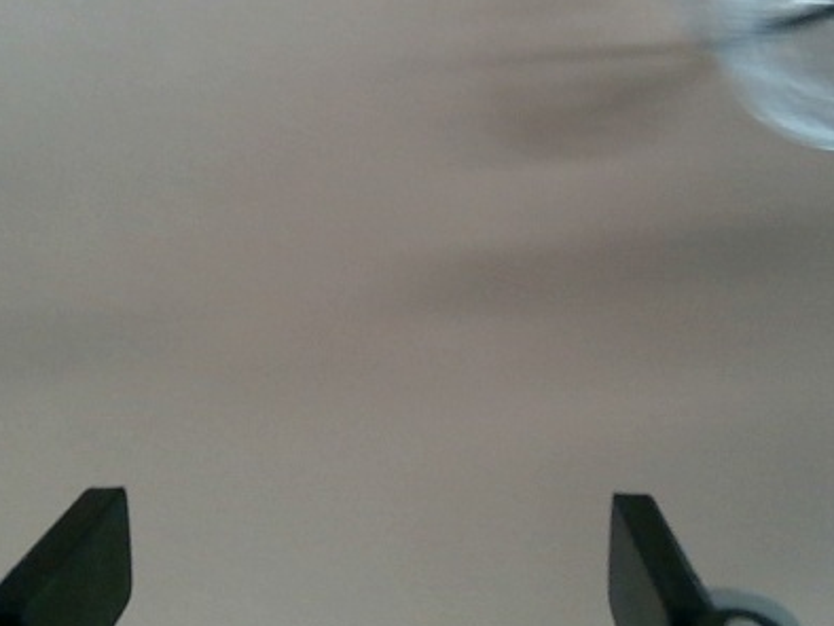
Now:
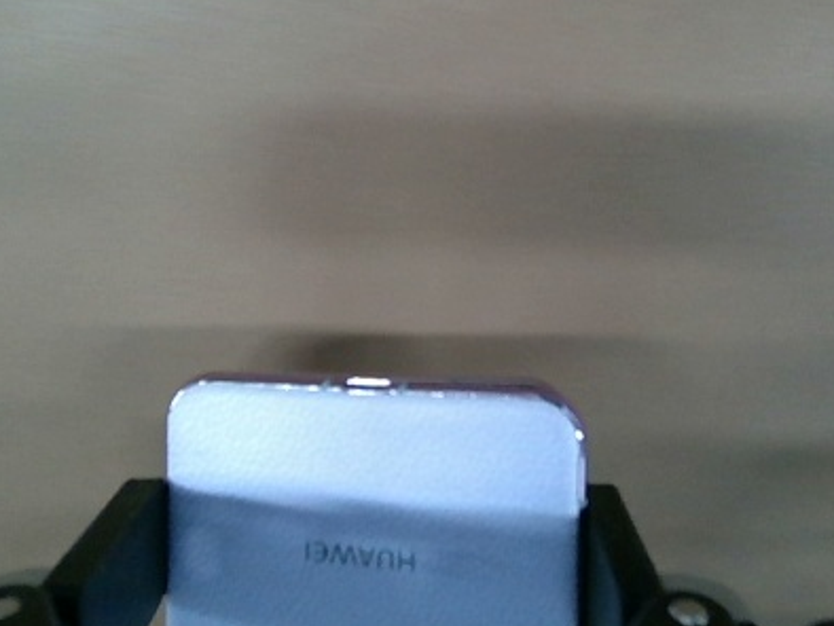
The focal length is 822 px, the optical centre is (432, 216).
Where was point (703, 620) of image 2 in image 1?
on the gripper
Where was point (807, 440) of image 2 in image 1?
out of view
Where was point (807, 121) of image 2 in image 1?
out of view
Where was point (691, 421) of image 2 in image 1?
out of view
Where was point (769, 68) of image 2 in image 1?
out of view
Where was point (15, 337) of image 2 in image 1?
out of view
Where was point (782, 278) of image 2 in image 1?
out of view
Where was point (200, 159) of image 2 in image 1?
out of view
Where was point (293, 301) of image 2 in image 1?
out of view
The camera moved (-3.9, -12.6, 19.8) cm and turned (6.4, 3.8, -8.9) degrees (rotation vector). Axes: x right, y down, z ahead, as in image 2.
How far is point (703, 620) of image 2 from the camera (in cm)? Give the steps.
In image 1: it moves with the camera, so can't triangulate
Estimated depth: about 10.6 cm
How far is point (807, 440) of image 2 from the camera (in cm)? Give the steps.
In image 1: out of view, so can't triangulate
Estimated depth: about 20.2 cm
